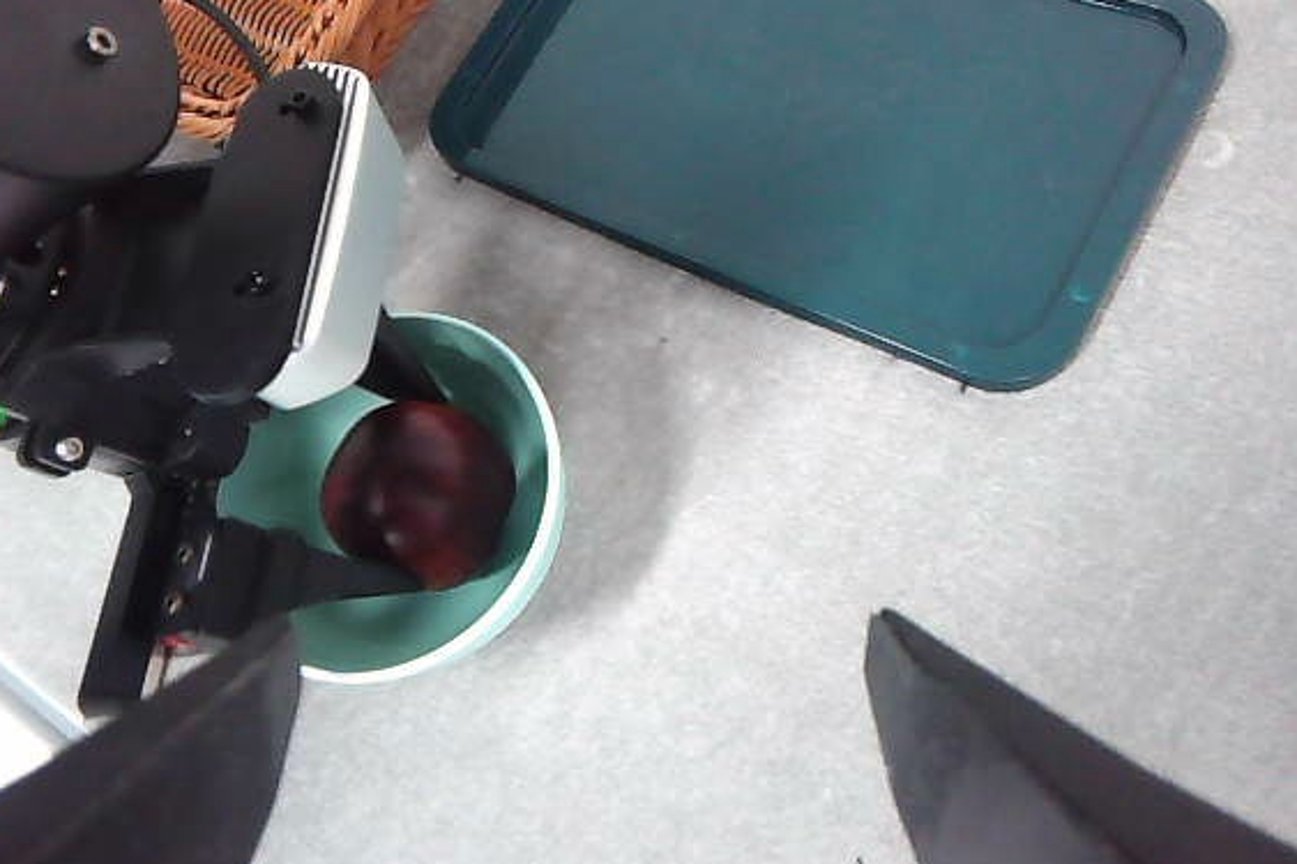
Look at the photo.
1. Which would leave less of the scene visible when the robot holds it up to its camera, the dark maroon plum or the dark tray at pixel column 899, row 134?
the dark tray
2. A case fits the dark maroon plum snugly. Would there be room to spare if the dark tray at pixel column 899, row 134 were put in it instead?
no
